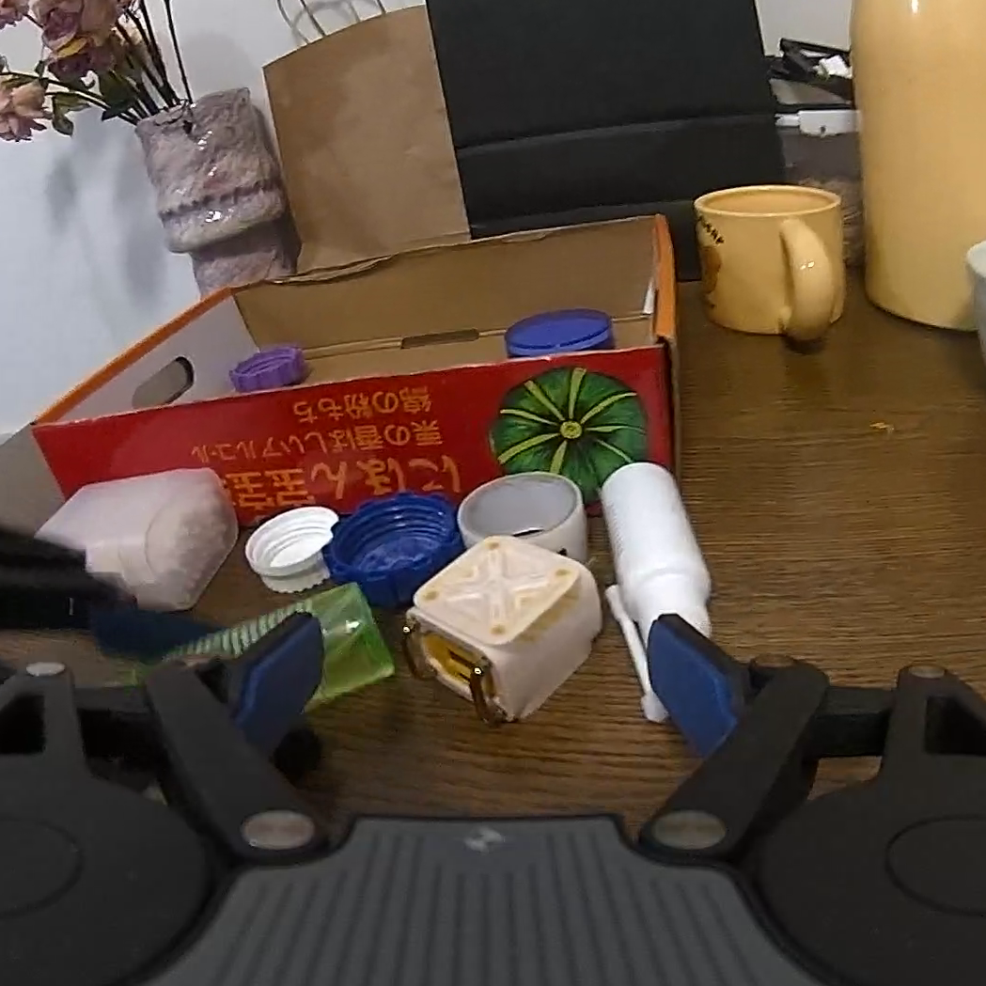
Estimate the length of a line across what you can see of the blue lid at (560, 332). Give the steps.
Actual size: about 6.5 cm
Edges: (505, 339), (613, 326)
Size in the image = sqrt((613 - 505)^2 + (339 - 326)^2) = 109 px
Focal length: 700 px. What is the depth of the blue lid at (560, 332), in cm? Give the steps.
Depth = focal length * actual size / size in the image = 700 * 6.5 / 109 = 41.7 cm
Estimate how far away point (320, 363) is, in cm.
50.3
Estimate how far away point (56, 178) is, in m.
0.781
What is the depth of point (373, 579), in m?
0.240
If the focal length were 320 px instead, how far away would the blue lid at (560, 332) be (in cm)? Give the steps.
Depth = focal length * actual size / size in the image = 320 * 6.5 / 109 = 19.1 cm
